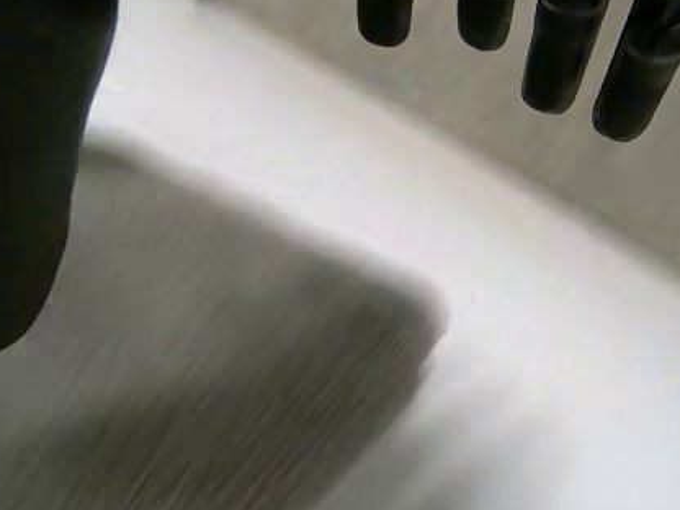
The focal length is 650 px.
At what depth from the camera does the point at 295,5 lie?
2.750 feet

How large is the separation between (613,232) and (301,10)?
18.79 inches

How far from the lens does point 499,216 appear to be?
1.862 feet

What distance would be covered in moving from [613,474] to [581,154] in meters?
0.393

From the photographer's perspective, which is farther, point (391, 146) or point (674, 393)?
point (391, 146)

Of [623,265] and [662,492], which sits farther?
[623,265]

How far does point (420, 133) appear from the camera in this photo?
694mm

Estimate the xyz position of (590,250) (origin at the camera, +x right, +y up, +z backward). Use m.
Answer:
(0.227, 0.004, -0.574)

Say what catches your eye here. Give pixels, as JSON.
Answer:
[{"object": "towel", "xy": [87, 458]}]

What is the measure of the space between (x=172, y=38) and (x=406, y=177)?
335 millimetres

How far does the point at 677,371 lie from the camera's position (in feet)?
1.419

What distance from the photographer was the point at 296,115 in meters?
0.636

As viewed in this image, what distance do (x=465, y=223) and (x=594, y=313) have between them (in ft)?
0.410

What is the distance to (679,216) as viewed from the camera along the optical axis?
0.589 meters

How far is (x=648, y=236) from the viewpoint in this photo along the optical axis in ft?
2.000

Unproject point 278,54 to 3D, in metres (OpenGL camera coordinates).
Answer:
(-0.075, 0.248, -0.806)

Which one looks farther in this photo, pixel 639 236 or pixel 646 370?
pixel 639 236

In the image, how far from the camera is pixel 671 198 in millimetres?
592
